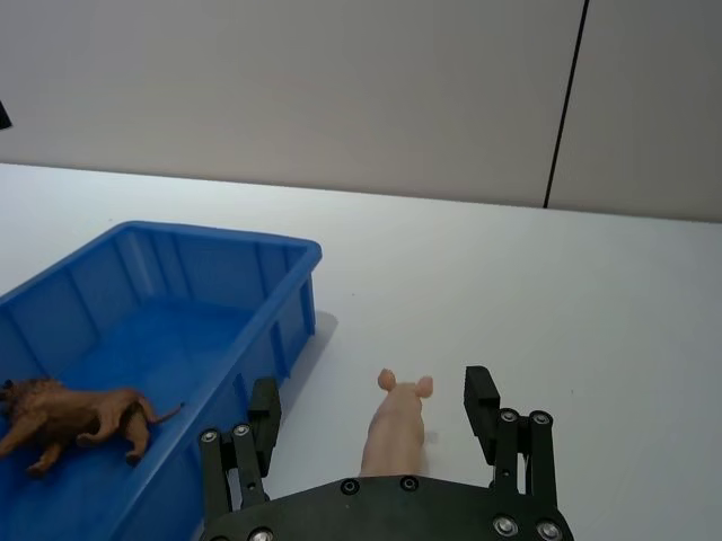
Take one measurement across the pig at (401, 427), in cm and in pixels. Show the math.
Physical size ~ 2.7 cm
Edges: (371, 422), (424, 431)
Apparent size = sqrt((424 - 371)**2 + (431 - 422)**2) = 54 px
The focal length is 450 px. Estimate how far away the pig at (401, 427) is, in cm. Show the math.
Distance from the camera = focal length * physical size / apparent size = 450 * 2.7 / 54 = 22.5 cm
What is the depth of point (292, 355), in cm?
31.7
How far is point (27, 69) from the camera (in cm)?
60.5
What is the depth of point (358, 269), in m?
0.42
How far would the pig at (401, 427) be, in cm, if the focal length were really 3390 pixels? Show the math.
Distance from the camera = focal length * physical size / apparent size = 3390 * 2.7 / 54 = 169.5 cm
